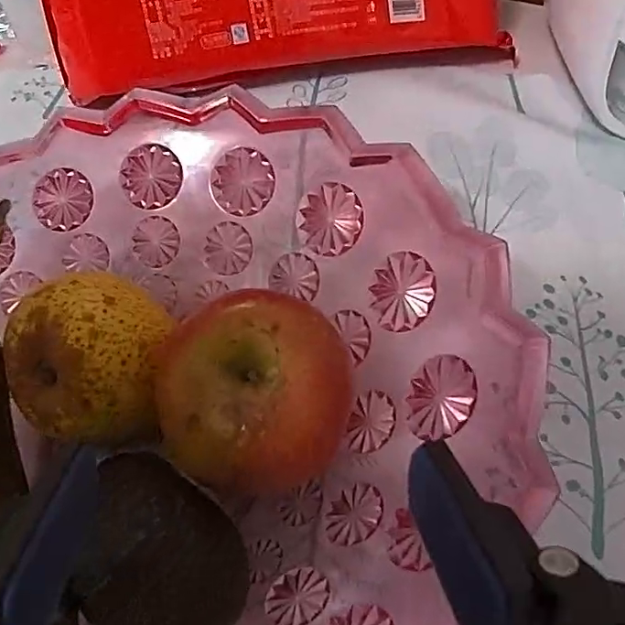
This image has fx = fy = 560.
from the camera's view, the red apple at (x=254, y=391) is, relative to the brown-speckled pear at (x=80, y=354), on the right.
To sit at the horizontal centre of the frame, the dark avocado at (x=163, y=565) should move right.
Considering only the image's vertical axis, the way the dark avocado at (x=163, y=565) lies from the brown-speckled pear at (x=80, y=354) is down.
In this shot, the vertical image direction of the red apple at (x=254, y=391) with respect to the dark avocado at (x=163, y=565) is up.
